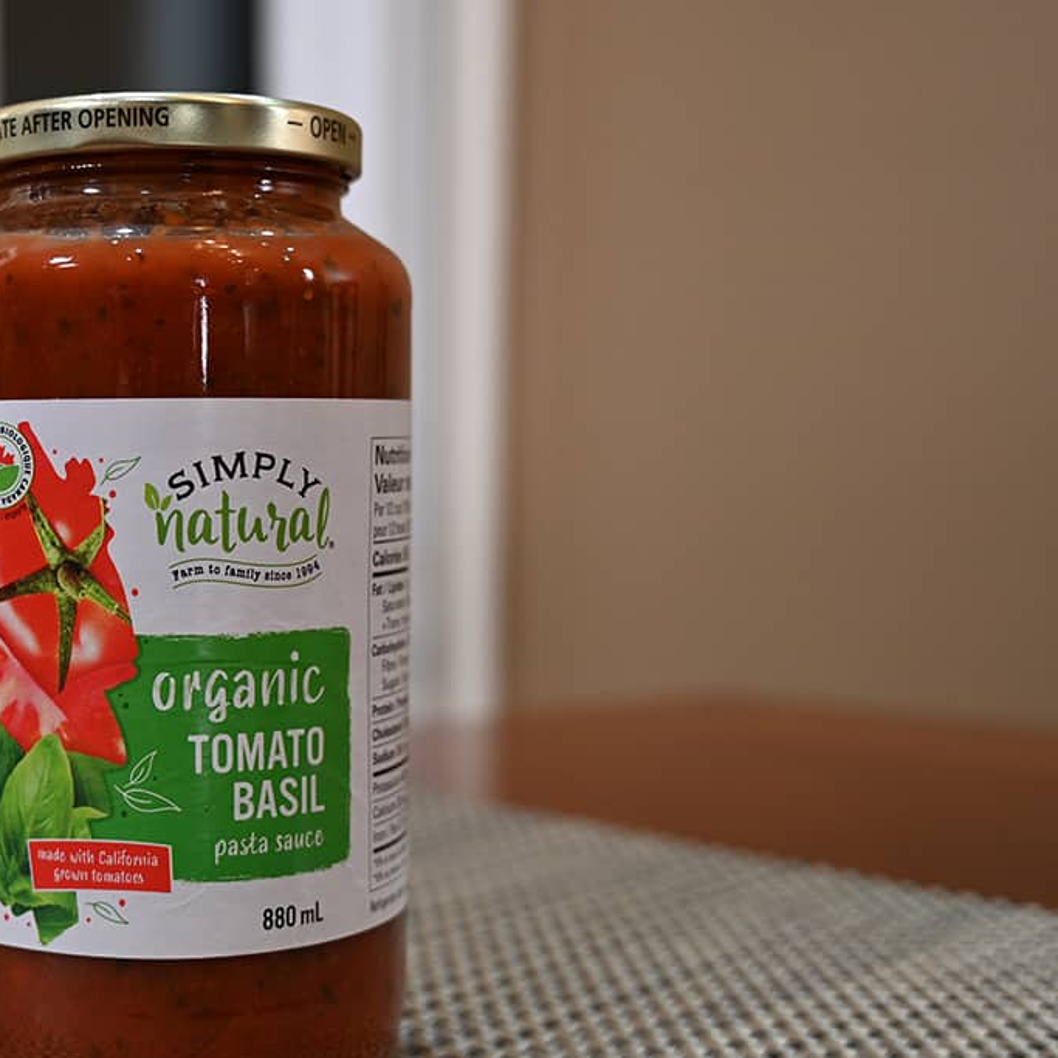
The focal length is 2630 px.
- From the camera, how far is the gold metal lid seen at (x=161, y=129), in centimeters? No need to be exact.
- 47 cm
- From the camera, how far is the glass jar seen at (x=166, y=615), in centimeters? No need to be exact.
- 48 cm
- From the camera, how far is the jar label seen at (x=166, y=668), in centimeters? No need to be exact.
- 48 cm
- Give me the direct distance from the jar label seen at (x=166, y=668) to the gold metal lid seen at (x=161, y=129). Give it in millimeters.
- 97 mm
